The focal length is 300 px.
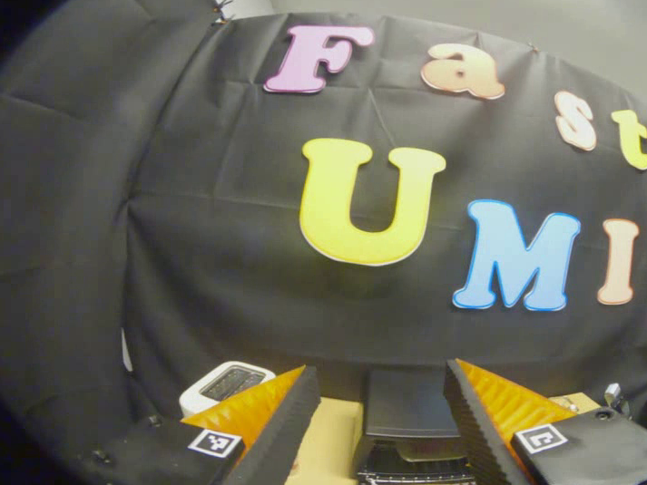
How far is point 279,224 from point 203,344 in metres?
0.458

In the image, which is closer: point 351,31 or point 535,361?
point 535,361

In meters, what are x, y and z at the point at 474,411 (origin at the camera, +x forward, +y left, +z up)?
(0.086, -0.056, -0.078)

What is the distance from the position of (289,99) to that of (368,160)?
12.57 inches

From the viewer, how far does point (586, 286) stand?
1.932ft

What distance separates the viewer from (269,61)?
755 millimetres

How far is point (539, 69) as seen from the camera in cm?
60.7

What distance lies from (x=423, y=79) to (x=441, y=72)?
0.071m

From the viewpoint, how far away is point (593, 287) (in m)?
0.584

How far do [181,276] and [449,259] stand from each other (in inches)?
28.05

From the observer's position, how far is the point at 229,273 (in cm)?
72.7

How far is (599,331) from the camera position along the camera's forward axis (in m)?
0.566

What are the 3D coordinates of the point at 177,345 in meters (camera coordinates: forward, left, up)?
(0.740, 0.450, -0.343)

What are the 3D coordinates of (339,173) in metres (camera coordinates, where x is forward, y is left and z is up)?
(0.709, -0.037, 0.196)

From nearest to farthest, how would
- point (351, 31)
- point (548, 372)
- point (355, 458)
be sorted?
point (355, 458), point (548, 372), point (351, 31)

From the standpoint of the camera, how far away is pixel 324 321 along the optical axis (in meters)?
0.702

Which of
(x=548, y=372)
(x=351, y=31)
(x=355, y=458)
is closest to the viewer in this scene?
(x=355, y=458)

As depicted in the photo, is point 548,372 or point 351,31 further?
point 351,31

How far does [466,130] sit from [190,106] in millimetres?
829

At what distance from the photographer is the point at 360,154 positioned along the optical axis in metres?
0.706

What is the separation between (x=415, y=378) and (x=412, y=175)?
0.551 m

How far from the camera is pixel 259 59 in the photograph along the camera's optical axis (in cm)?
75.0

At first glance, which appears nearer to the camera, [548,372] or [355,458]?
[355,458]
